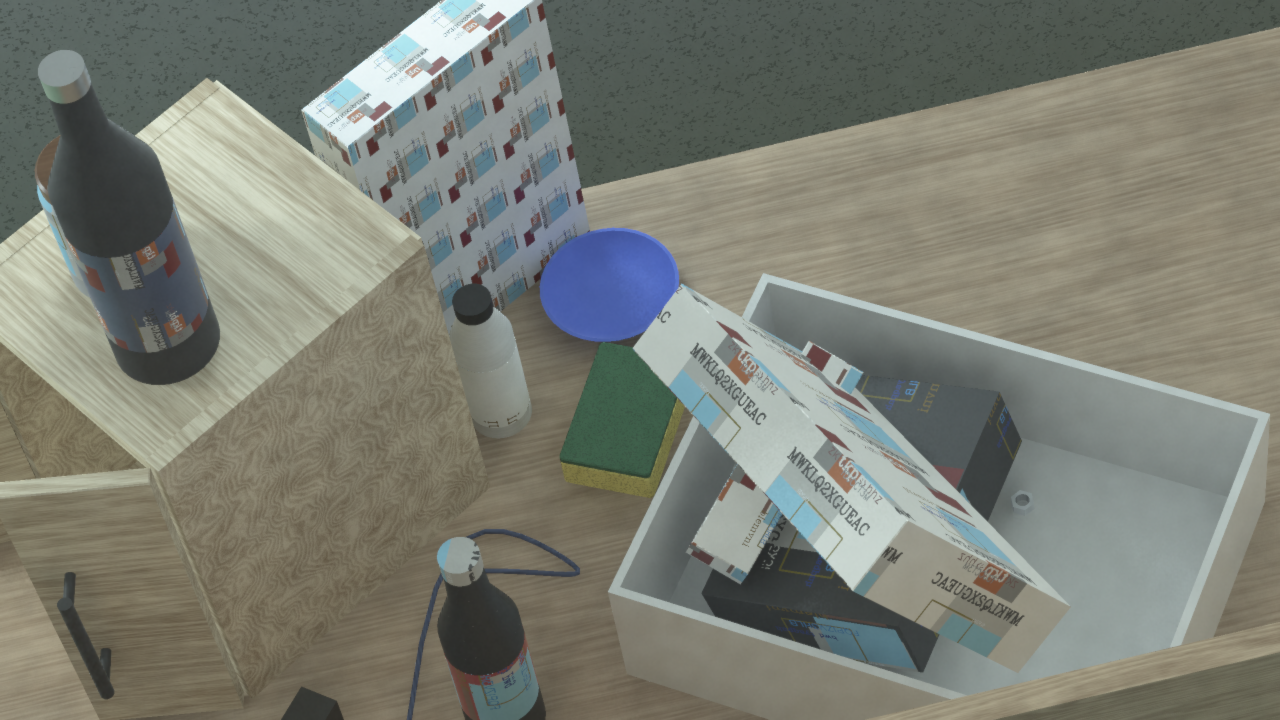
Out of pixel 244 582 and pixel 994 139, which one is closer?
pixel 244 582

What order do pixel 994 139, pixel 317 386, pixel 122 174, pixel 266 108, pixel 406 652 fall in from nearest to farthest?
pixel 122 174
pixel 317 386
pixel 406 652
pixel 994 139
pixel 266 108

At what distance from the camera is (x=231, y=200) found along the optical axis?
2.54 meters

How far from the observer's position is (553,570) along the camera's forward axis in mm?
2701

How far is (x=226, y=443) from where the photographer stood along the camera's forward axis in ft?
8.03

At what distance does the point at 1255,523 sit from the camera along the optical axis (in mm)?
2649

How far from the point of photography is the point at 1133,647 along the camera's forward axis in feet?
8.54

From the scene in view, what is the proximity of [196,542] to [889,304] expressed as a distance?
2.058 ft

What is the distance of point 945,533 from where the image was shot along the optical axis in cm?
235.7

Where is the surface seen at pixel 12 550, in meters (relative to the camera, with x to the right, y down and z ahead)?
(-0.493, 0.150, 2.769)

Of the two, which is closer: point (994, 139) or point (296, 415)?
point (296, 415)

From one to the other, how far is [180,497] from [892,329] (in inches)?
22.43

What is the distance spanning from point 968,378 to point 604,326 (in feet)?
1.03

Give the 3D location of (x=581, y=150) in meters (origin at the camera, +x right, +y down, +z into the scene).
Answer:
(-0.054, -0.193, 3.251)

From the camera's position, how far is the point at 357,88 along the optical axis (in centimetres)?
259.9

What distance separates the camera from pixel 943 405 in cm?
263.3

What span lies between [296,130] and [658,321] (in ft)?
2.35
